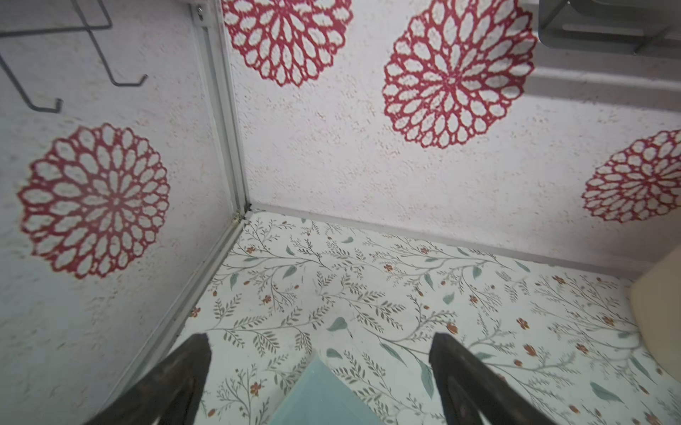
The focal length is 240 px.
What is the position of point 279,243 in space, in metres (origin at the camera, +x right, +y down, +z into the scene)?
(-0.082, 0.059, 0.475)

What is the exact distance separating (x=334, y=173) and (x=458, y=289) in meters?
0.306

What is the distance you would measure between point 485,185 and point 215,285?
1.702 feet

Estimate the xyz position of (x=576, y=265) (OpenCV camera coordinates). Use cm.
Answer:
(50.7, 9.9, 47.0)

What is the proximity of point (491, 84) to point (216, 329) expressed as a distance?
0.533 m

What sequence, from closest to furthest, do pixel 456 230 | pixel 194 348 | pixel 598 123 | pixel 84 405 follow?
pixel 194 348 → pixel 84 405 → pixel 598 123 → pixel 456 230

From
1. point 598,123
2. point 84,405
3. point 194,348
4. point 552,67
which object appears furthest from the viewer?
point 598,123

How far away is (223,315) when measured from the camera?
1.181ft

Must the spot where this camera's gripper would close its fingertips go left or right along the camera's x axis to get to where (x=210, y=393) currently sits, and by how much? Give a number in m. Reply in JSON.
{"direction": "left", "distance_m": 0.131}

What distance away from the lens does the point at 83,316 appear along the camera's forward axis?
0.276 meters

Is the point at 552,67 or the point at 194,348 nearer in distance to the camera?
the point at 194,348

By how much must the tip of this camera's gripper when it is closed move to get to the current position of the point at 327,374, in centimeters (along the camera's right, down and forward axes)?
(1.1, 14.6, 21.4)

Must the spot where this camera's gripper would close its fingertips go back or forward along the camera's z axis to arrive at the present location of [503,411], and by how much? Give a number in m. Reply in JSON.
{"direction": "back", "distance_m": 0.031}

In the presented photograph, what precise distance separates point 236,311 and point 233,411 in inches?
4.73

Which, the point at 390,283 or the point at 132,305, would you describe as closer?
the point at 132,305

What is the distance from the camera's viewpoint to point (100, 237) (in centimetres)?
28.1

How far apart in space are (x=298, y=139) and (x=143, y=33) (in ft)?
0.856

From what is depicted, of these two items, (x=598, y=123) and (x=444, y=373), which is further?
(x=598, y=123)

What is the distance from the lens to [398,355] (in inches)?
12.99

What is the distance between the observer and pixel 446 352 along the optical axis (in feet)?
0.282

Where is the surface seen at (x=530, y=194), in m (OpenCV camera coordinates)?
(0.396, -0.029, 0.448)

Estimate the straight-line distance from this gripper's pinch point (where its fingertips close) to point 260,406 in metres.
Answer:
0.258

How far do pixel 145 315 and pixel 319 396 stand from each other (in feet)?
0.920

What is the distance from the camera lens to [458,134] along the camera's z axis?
41.2cm

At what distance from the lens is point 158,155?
34.2 cm

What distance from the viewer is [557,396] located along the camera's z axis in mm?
304

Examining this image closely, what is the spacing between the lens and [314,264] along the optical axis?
1.442 ft
